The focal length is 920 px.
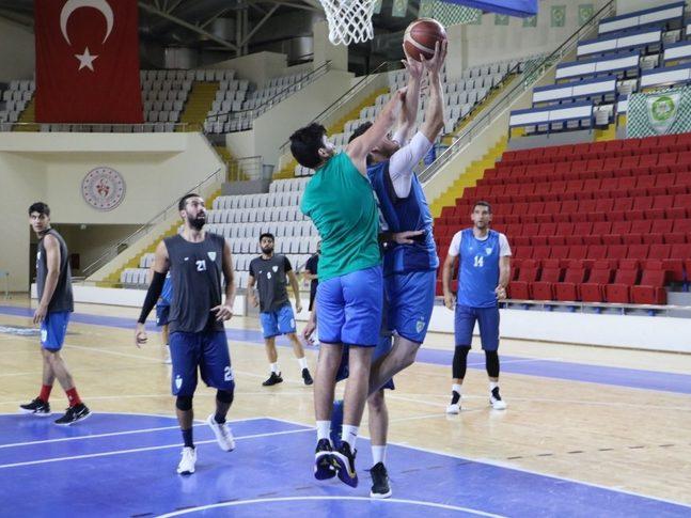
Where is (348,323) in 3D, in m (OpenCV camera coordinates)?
(0.02, 0.33, 4.77)

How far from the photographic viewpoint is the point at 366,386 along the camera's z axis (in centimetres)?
484

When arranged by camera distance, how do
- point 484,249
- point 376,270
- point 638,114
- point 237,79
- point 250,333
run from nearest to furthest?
1. point 376,270
2. point 484,249
3. point 250,333
4. point 638,114
5. point 237,79

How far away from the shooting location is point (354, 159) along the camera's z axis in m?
4.80

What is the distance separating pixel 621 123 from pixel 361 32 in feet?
42.0

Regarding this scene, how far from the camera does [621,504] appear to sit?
4921mm

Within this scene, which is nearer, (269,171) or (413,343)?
(413,343)

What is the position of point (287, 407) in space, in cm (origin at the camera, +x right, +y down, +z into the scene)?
(-52, 134, 829)

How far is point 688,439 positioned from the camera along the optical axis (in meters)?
6.93

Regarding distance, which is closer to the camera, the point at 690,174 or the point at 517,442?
the point at 517,442

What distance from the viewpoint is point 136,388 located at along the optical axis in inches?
373

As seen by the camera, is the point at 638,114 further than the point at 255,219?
No

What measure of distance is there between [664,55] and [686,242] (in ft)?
25.2

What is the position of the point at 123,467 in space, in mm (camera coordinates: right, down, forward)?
(-1395, 1308, 5744)

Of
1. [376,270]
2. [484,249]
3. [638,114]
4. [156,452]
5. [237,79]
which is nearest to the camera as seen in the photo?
[376,270]

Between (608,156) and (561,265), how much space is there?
14.2 feet

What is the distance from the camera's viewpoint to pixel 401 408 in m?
8.22

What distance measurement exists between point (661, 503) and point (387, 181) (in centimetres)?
229

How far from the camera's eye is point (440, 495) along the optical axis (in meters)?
5.07

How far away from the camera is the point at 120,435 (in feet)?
22.5

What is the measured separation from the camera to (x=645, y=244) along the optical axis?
621 inches

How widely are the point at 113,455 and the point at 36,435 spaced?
112 cm

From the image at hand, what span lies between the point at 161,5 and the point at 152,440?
30.3m
